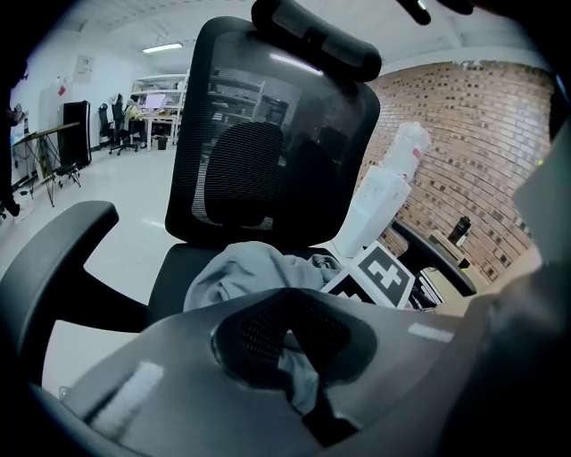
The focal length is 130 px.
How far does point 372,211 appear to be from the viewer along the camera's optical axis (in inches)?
44.87

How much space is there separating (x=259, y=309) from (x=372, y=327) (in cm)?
6.1

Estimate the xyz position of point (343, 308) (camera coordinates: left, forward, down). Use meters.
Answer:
(-0.033, 0.068, 0.051)

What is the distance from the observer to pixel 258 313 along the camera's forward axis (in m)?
0.068

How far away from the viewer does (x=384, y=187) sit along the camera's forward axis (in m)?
1.045

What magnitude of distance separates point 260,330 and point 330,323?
43mm

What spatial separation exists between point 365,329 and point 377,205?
1.323m

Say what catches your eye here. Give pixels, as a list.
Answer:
- garment (240, 273)

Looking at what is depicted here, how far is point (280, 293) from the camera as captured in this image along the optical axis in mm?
96

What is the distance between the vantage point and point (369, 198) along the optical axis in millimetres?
1176

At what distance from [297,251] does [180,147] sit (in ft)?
1.332

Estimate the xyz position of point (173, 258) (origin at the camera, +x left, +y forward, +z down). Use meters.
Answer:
(0.271, 0.258, 0.087)

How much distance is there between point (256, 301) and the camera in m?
0.077

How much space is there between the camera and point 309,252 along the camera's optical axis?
429mm

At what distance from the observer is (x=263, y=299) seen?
0.081m
